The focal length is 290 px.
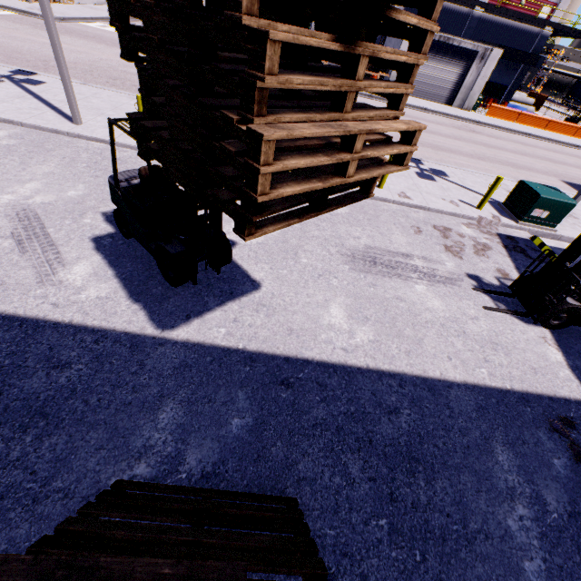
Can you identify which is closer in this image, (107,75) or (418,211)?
(418,211)

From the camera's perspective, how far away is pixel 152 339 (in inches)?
174

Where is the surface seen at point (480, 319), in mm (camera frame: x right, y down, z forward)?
(4107, 618, 6273)

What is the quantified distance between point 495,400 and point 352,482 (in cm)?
297

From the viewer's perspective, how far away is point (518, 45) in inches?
1248

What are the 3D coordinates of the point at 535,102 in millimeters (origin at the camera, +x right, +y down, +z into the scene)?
(34872, -26849, 41406)

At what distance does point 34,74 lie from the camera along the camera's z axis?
38.8 ft

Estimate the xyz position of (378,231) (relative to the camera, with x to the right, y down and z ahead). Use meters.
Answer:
(2.48, -1.68, 8.21)

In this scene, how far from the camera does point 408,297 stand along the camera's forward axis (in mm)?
6340

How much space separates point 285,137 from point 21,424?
4233 mm

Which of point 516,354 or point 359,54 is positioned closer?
point 359,54

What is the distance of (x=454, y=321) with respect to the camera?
6.04 meters

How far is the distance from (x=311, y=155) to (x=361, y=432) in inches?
142

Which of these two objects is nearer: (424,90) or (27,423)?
(27,423)

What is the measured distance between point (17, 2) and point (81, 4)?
465 inches

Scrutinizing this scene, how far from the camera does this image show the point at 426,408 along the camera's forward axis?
446 centimetres

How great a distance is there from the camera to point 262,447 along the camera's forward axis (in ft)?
12.0

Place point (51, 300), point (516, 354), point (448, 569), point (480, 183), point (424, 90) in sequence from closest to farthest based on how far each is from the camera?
point (448, 569) → point (51, 300) → point (516, 354) → point (480, 183) → point (424, 90)

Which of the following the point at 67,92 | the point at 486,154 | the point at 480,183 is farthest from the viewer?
the point at 486,154

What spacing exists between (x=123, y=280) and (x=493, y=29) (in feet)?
148

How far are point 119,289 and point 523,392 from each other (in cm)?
722

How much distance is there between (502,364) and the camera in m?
5.44

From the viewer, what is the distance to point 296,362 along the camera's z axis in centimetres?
462
